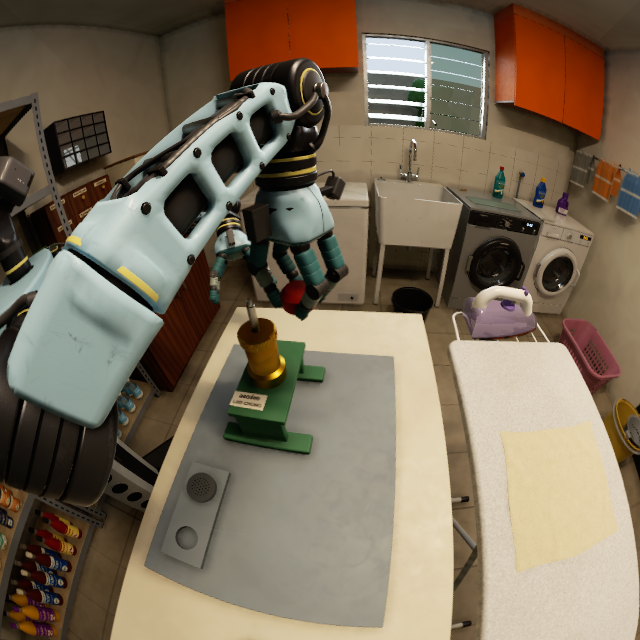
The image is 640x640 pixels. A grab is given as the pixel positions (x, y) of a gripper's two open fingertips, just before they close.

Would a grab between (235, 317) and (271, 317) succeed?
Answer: Yes

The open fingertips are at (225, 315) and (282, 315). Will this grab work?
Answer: Yes

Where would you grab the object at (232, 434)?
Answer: [[242, 321], [264, 315]]

